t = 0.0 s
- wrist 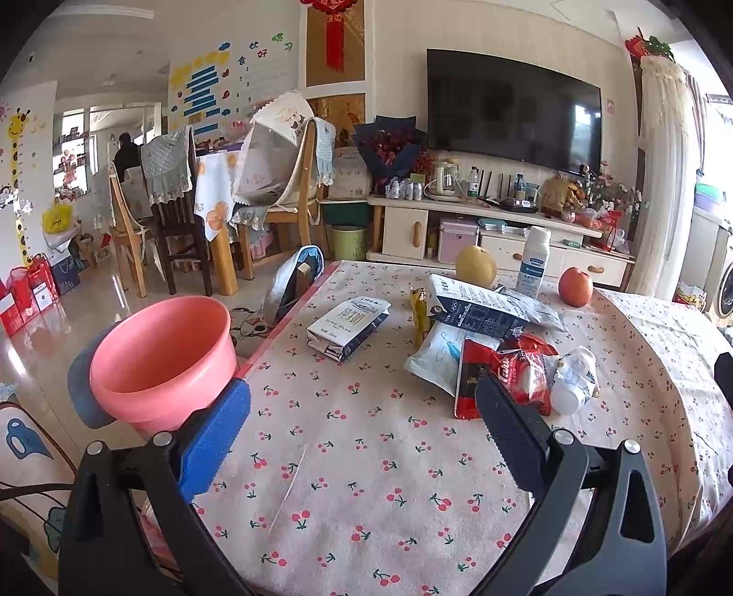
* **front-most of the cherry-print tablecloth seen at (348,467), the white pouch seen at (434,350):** the cherry-print tablecloth
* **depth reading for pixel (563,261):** 53 in
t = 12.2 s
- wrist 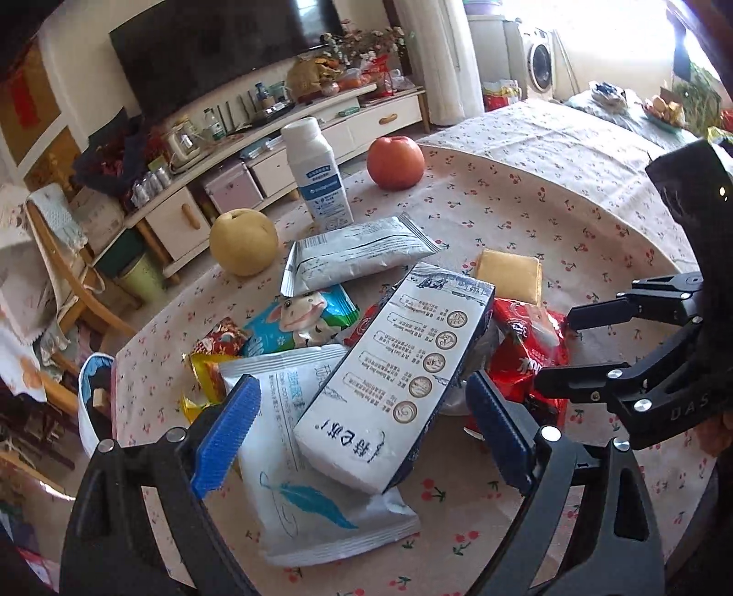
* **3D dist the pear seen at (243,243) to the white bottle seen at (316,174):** 4 in
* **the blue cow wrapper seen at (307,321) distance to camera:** 9 in
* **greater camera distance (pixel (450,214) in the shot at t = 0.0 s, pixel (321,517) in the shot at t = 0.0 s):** pixel (450,214) in the shot at t = 0.0 s
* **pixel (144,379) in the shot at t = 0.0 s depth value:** 12 in
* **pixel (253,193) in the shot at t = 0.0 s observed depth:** 54 in
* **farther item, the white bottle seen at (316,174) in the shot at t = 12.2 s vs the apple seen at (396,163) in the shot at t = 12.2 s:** the apple
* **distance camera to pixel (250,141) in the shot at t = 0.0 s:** 44 in
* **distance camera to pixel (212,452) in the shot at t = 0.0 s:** 3 in
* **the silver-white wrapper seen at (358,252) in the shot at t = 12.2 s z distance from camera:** 10 in
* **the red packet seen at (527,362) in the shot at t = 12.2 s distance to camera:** 5 in
